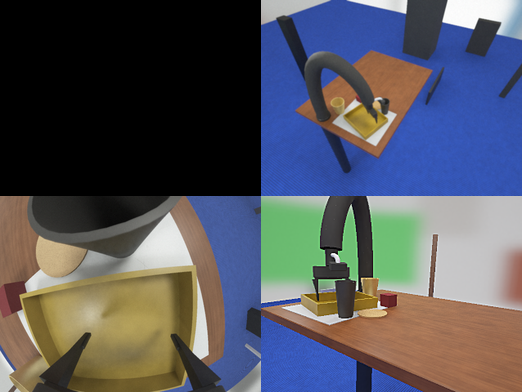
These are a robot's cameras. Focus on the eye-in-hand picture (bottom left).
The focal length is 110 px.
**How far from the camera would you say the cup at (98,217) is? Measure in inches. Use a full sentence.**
The cup at (98,217) lies at roughly 3.5 inches from the camera.

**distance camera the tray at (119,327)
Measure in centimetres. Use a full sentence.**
The tray at (119,327) appears at a camera distance of 14.9 centimetres.

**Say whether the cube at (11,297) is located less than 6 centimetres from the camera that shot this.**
No.

